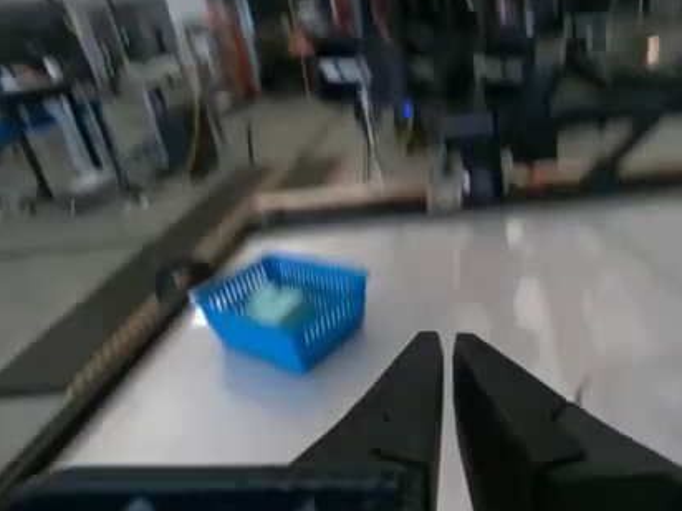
- Which is closer to the camera if you compare point 171,410 and point 83,248?
- Point 171,410.
- Estimate the distance between the camera and point 42,344. Report lengths in inches.
- 86.7 inches.
- How far is point 623,329 from me, looking through this camera in inches?
- 15.5 inches.
- camera to point 220,336 distance pls
Report lengths in inches.
- 20.1 inches.
